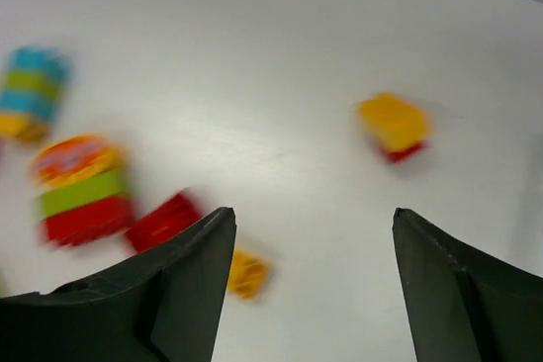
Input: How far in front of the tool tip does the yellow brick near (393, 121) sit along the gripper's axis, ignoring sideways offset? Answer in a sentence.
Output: The axial distance from the jaws to the yellow brick near (393, 121) is 12.4 centimetres.
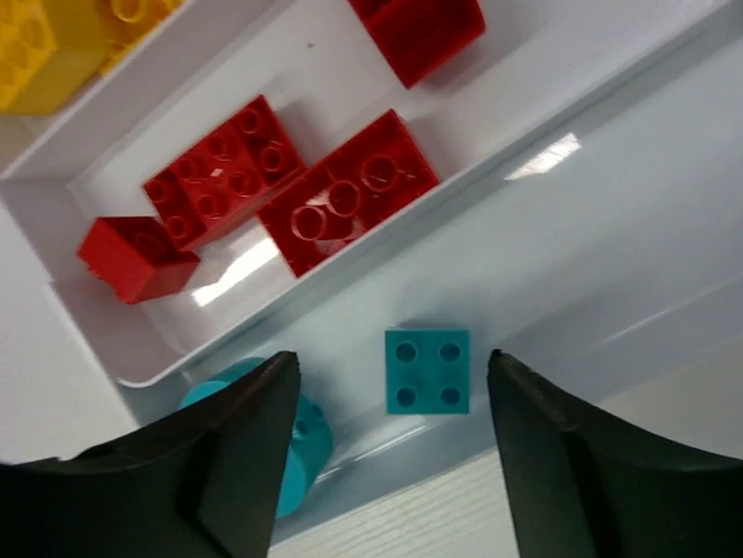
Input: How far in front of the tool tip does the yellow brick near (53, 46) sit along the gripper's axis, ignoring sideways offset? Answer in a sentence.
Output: The axial distance from the jaws to the yellow brick near (53, 46) is 9.1 centimetres.
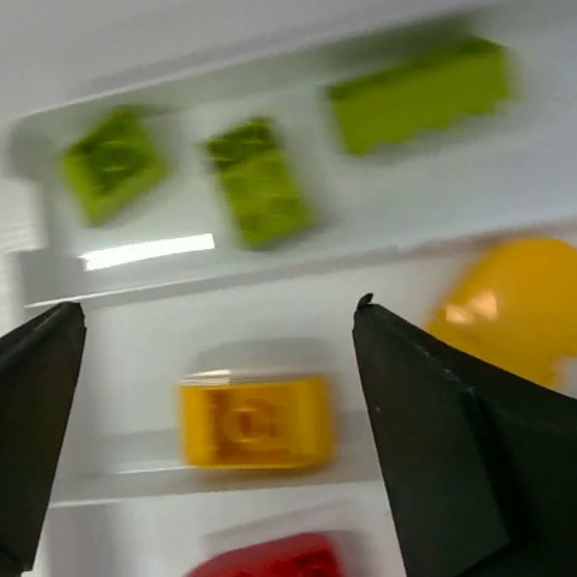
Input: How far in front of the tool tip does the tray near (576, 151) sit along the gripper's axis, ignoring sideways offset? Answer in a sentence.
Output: The axial distance from the jaws to the tray near (576, 151) is 8.1 centimetres.
